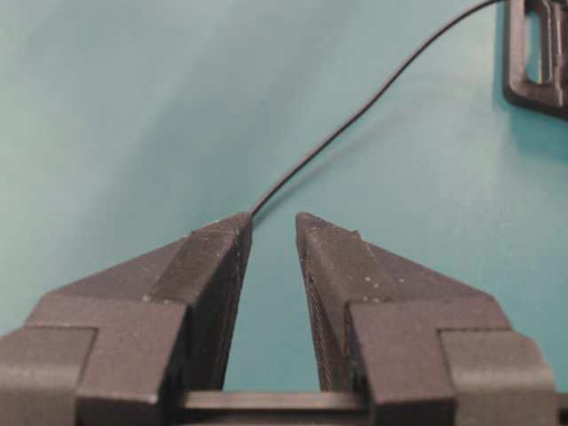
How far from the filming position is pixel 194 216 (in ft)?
1.034

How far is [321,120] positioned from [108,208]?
0.139 m

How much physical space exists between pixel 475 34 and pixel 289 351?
0.885 ft

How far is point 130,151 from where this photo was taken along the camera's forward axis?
1.086 ft

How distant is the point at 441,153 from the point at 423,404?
30.8 cm

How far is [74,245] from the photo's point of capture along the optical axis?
0.978 ft

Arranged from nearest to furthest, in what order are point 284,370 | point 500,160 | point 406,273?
point 406,273 < point 284,370 < point 500,160

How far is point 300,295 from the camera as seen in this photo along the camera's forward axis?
0.300 meters

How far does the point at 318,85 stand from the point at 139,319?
31.2cm

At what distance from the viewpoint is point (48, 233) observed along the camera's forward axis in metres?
0.300

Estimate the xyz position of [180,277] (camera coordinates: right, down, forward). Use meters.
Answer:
(-0.016, 0.009, 0.095)

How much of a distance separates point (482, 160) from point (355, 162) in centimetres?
8.1

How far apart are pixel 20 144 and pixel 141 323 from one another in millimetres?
283

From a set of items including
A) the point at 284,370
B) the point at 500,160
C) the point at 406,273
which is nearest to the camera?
the point at 406,273

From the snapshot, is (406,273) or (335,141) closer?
(406,273)

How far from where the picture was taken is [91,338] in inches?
2.94

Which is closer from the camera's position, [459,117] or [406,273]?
[406,273]

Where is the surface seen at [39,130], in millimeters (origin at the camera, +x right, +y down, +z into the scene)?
(-138, -52, 331)

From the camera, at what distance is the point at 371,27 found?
0.402 meters

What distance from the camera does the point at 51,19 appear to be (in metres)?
0.373

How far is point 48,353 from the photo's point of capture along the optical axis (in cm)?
7.1

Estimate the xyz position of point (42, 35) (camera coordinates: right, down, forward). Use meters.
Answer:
(-0.151, -0.118, 0.366)

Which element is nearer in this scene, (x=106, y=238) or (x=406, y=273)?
(x=406, y=273)
